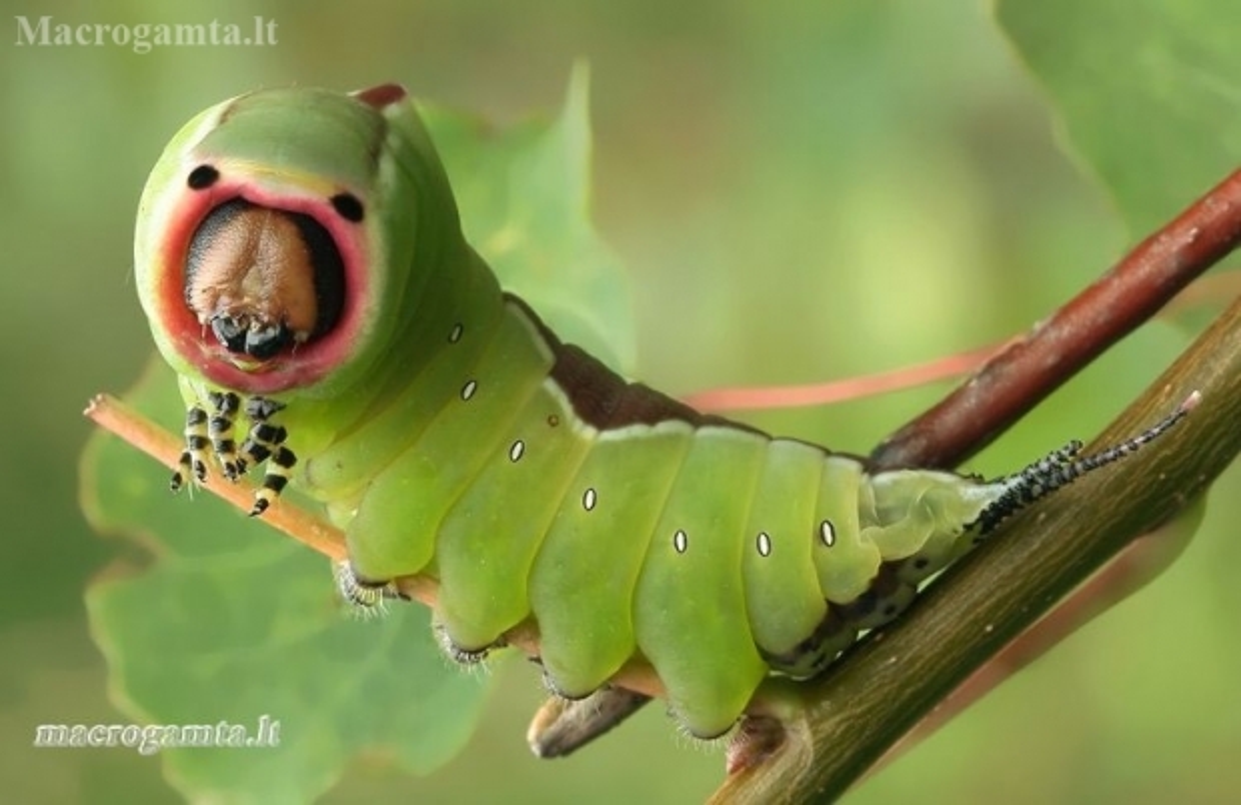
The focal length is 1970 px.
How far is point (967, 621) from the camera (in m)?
0.082
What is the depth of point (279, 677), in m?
0.107
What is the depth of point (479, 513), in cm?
8.5
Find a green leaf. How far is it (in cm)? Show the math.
Position in the image: (281, 595)
Edge pixels: (173, 781), (581, 85)
Apparent size = √((581 − 173)² + (781 − 85)²) = 807 px
Physical size ≈ 4.4 cm
Distance = focal length × physical size / apparent size = 1970 × 4.4 / 807 = 10.7 cm
